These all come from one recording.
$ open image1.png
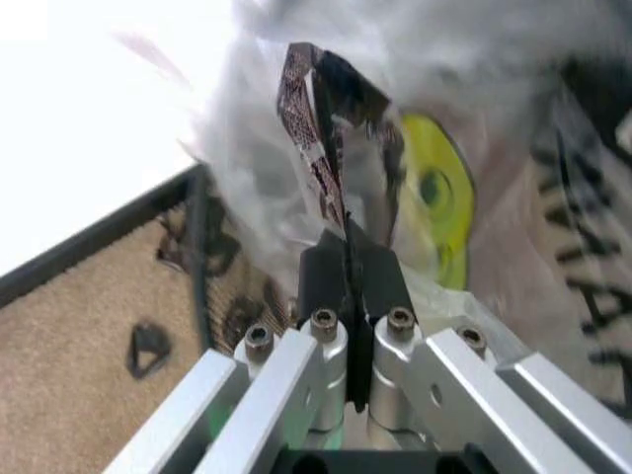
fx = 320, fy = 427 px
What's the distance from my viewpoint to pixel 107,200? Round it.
0.44 m, roughly.

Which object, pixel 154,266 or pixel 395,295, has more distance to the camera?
I think pixel 154,266.

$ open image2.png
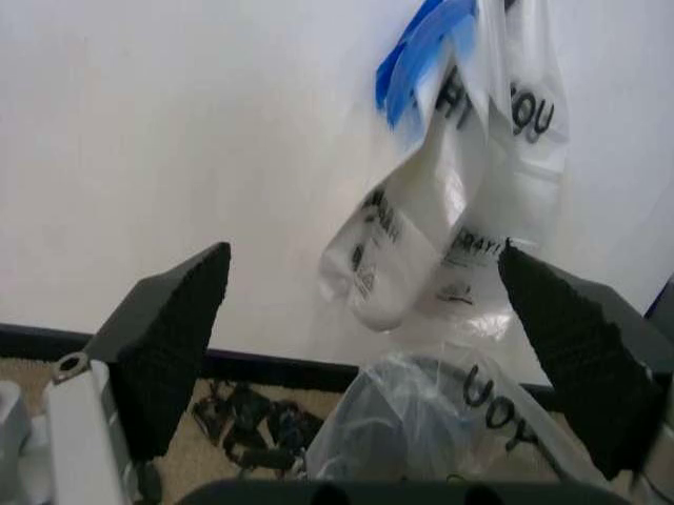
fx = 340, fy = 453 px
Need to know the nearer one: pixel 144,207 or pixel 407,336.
It looks like pixel 144,207 is nearer.

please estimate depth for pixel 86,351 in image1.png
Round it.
Depth: 0.47 m.

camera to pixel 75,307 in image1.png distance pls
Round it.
0.48 m.

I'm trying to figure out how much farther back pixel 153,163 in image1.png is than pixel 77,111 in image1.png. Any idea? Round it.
Around 0.11 m deeper.

